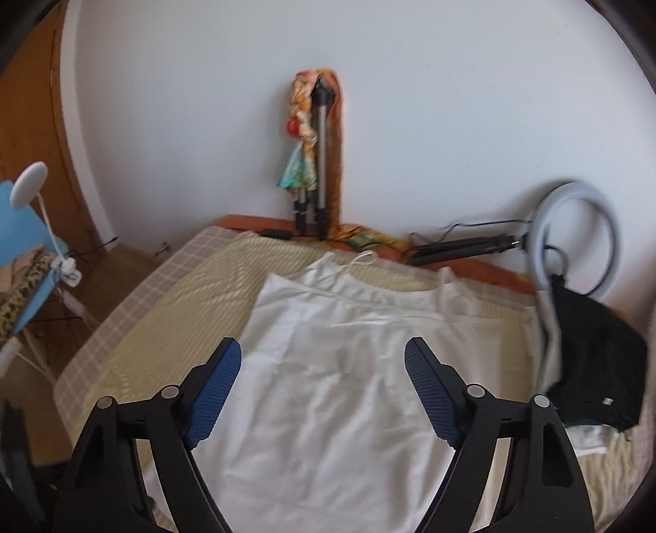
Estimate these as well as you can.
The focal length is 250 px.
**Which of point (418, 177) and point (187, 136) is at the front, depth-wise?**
point (418, 177)

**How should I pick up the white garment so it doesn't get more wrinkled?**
Lift it gently by the straps

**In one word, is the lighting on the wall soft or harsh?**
Soft

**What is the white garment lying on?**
It is lying on a pale yellow cover spread over a bed-like surface.

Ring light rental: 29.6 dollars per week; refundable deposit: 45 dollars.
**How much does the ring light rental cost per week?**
29.6 dollars

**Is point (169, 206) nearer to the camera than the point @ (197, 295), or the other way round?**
point @ (197, 295)

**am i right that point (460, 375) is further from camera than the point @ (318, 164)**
no

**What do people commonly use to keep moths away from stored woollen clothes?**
Cedar blocks or lavender sachets

